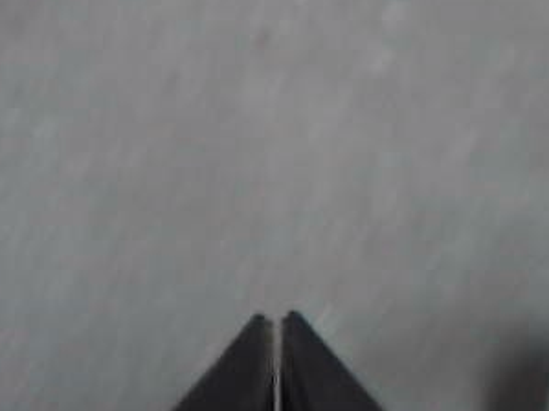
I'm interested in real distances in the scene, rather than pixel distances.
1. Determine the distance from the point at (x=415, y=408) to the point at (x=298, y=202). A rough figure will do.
roughly 107 millimeters
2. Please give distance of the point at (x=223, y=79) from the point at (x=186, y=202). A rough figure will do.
roughly 106 millimeters
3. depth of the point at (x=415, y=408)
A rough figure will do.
roughly 298 millimeters
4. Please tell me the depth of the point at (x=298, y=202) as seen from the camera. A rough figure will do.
roughly 368 millimeters
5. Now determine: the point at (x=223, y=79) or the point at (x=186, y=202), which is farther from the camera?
the point at (x=223, y=79)
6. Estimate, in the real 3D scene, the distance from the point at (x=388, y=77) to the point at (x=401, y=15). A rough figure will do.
roughly 93 millimeters
